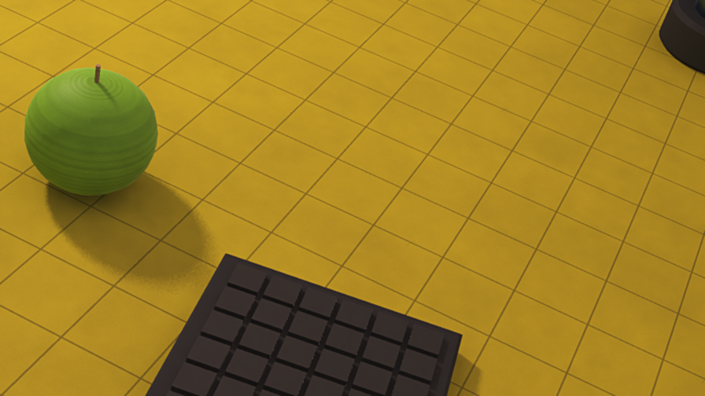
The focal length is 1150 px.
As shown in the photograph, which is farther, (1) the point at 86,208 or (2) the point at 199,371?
(1) the point at 86,208

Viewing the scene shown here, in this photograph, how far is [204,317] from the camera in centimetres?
55.7

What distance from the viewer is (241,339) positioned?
546 millimetres

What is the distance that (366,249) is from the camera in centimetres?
64.6

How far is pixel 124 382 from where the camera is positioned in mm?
533

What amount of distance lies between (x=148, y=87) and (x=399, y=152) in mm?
163

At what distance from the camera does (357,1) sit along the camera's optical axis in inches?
34.33

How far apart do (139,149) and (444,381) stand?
200 mm

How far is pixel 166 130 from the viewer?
0.692 meters

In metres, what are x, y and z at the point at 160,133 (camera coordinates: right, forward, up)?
(-0.115, 0.688, 0.038)

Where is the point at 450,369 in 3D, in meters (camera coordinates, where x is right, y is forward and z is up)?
(0.048, 0.566, -0.085)

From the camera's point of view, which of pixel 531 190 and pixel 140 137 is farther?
pixel 531 190

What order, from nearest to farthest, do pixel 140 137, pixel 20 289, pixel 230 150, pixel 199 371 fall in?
pixel 199 371, pixel 20 289, pixel 140 137, pixel 230 150

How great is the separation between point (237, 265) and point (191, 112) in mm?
158

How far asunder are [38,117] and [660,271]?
0.370 m

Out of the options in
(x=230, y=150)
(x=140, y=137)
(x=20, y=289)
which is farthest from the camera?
(x=230, y=150)

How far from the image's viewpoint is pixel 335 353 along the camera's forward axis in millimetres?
553

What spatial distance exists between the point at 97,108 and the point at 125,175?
1.57 inches

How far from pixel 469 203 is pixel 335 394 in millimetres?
206

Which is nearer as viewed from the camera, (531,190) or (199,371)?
(199,371)

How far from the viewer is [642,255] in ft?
2.292

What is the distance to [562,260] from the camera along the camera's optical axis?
677mm

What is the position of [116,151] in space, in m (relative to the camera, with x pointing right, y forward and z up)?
(-0.122, 0.594, 0.024)
